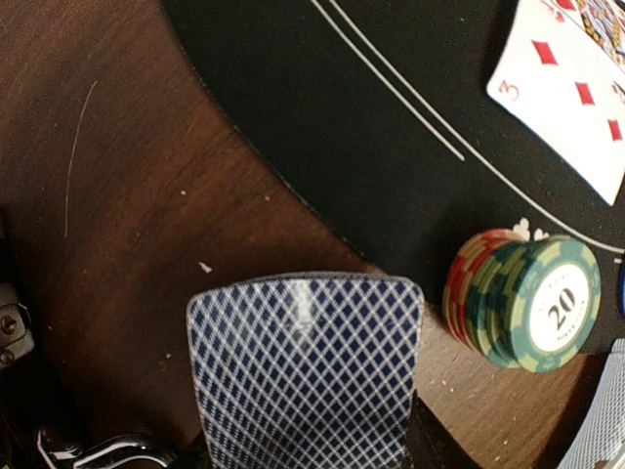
[request] Depth check: is pixel (401, 84) in front of pixel (349, 297) from the camera's point of view?
[reply] No.
[request] What's the as-the-crow-flies distance from the brown wooden counter at pixel (127, 195) to the round black felt mat at pixel (391, 117)? Report lengths in cm. Answer in a sentence.
[reply] The vector from the brown wooden counter at pixel (127, 195) to the round black felt mat at pixel (391, 117) has a length of 8.6cm.
[request] What's the distance to the round black felt mat at pixel (391, 117) from the camera position? Report lengths in cm. Answer in a sentence.
[reply] The depth of the round black felt mat at pixel (391, 117) is 9.5cm.
